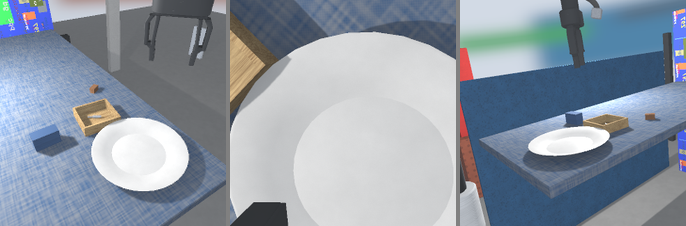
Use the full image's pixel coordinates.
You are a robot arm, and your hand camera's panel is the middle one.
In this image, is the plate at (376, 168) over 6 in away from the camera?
yes
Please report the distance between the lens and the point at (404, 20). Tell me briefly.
13.4 in.
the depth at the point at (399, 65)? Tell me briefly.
About 13.2 in.
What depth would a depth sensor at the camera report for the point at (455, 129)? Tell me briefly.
The point at (455, 129) sits about 13.5 in away.
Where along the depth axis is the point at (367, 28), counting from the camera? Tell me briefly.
Depth: 13.7 in.
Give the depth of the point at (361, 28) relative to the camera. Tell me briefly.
The point at (361, 28) sits about 13.8 in away.
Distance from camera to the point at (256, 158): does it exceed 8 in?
yes
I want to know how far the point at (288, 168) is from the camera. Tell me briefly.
Its depth is about 15.1 in.
